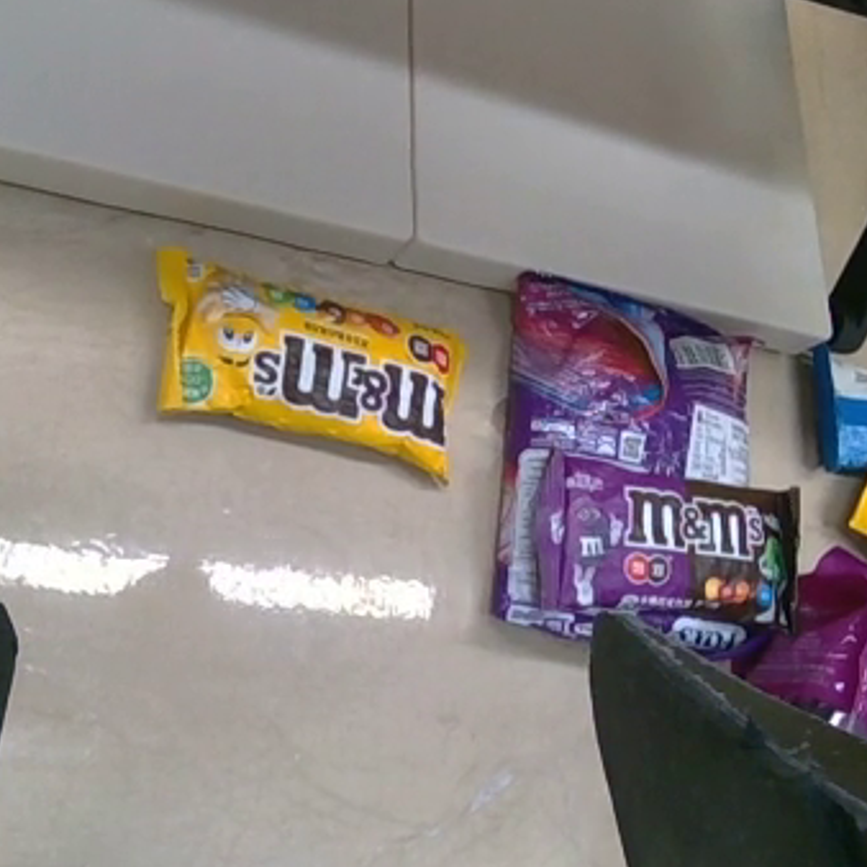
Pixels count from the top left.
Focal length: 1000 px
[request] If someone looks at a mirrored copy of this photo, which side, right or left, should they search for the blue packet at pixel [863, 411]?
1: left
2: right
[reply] 1
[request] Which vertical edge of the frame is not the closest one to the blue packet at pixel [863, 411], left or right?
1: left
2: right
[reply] 1
